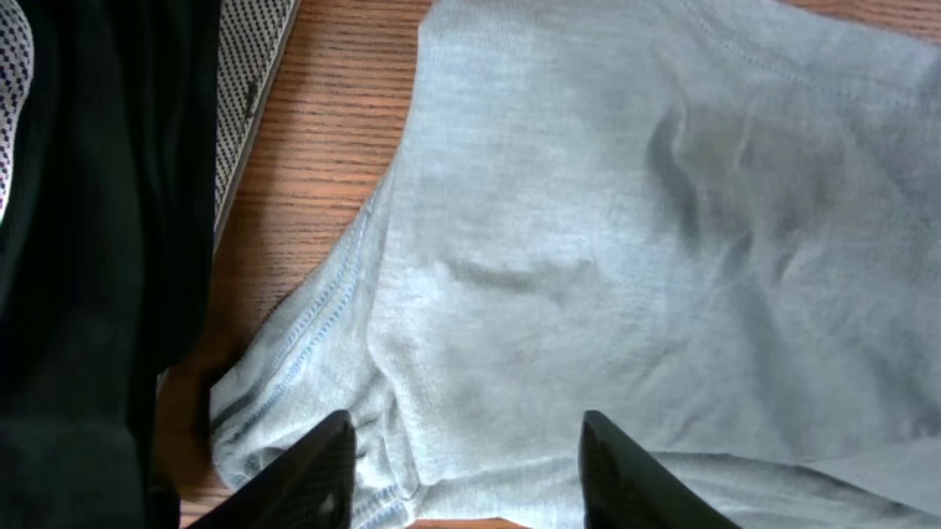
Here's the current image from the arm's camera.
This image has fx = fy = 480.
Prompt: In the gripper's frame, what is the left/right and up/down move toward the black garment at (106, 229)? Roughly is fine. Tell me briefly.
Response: Move 8 cm left and 3 cm up.

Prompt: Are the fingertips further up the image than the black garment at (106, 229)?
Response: No.

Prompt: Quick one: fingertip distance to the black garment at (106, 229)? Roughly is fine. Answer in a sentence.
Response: The separation between the fingertips and the black garment at (106, 229) measures 9 cm.

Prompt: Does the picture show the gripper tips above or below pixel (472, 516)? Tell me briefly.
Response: In the picture, the gripper tips are above pixel (472, 516).

